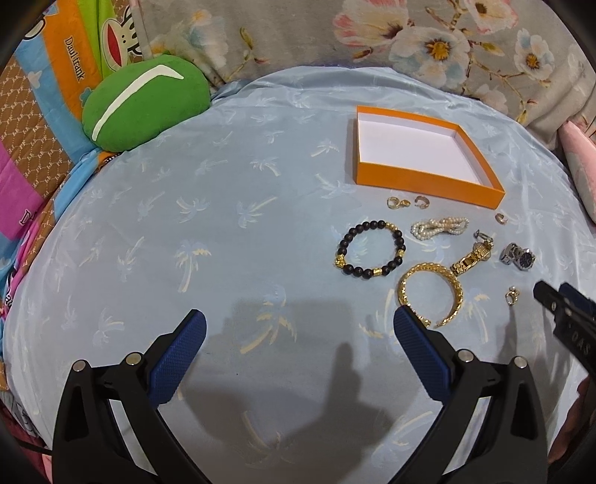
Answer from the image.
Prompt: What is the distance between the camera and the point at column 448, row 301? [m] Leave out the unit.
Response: 0.16

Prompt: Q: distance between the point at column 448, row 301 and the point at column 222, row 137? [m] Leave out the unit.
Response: 0.40

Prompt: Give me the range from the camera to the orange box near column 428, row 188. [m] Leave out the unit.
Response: 0.23

